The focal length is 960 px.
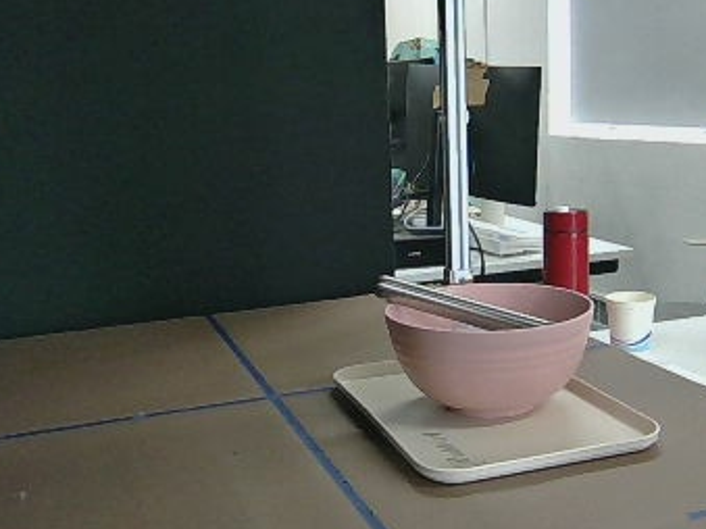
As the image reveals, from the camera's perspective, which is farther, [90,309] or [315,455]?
[90,309]

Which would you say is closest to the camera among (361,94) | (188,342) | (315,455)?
(315,455)

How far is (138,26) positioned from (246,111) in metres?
0.19

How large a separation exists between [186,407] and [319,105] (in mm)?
592

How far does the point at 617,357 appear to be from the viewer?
106.4 centimetres

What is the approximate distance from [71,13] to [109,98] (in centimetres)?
11.9

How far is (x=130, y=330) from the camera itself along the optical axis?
4.291 feet

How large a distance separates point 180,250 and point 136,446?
1.728 feet

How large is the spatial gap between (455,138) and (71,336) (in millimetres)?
607

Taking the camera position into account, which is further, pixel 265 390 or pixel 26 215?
pixel 26 215

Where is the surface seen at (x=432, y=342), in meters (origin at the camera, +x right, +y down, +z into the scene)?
(0.069, 0.068, 0.841)

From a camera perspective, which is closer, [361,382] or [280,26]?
[361,382]

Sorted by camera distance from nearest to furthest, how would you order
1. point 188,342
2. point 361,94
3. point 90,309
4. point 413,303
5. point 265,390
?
point 413,303 → point 265,390 → point 188,342 → point 90,309 → point 361,94

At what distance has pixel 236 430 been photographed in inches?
35.55

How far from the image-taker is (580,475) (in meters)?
0.76

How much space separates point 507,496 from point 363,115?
82.2 cm

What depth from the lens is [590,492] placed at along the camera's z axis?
72.9 cm

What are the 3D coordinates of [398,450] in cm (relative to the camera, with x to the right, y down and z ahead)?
(3.9, 15.8, 81.3)

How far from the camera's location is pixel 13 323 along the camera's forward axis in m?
1.30

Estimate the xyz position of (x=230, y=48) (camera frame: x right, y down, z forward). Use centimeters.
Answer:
(-17.2, -30.2, 135.3)

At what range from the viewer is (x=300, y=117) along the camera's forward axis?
140.4 cm

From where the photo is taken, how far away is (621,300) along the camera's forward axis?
4.548 feet

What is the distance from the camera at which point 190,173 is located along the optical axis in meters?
1.36
